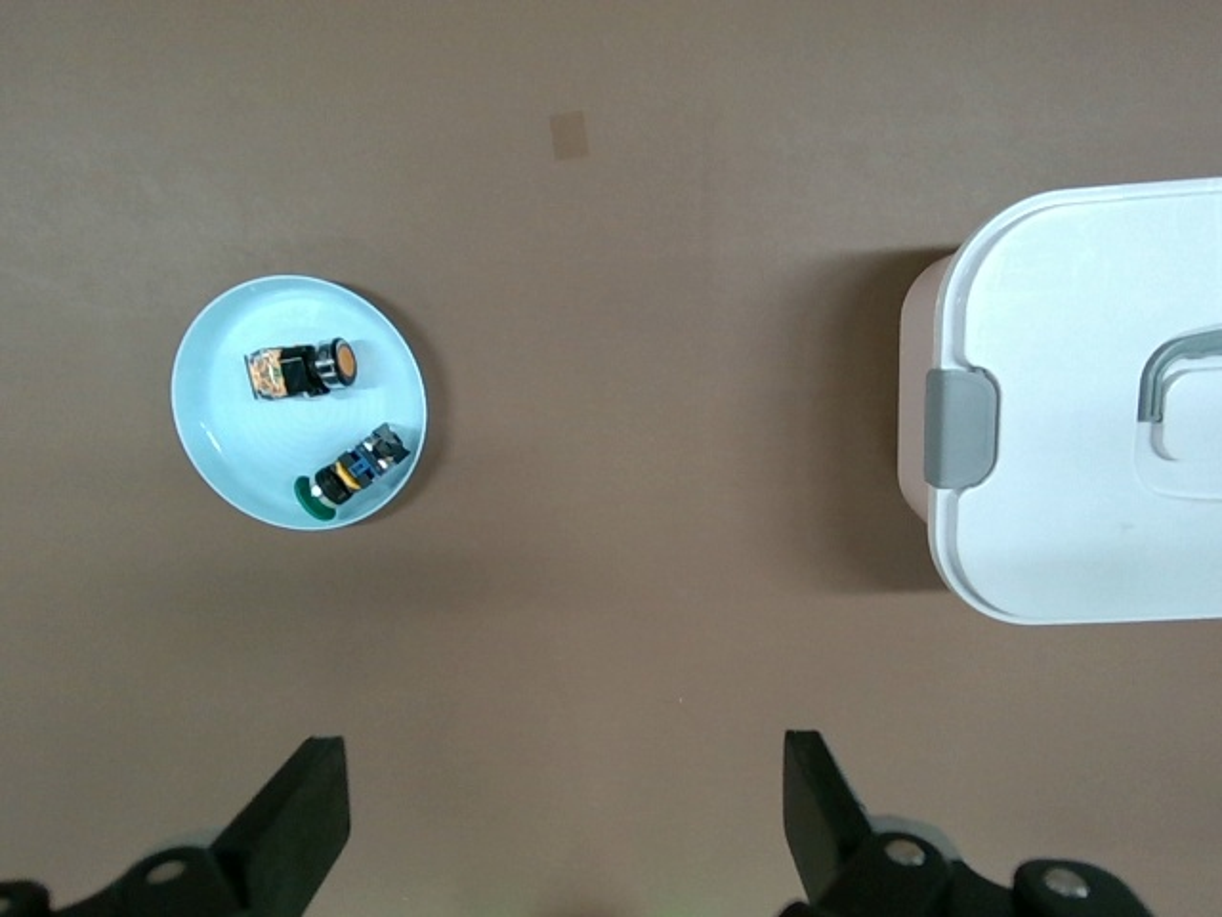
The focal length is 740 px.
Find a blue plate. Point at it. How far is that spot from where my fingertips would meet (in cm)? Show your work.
Where the fingertips would meet: at (570, 746), depth: about 16.4 cm
Blue plate: at (214, 411), depth: about 55.4 cm
Forward = object depth - fingertip depth = 55.4 - 16.4 = 39.0 cm
Right of the fingertips: about -29.2 cm
Down from the fingertips: about -10.4 cm
Total distance = sqrt(forward^2 + right^2 + down^2) = sqrt(39.0^2 + (-29.2)^2 + (-10.4)^2) = 49.8 cm
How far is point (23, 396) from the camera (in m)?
0.555
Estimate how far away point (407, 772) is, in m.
0.621
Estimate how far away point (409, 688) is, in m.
0.604
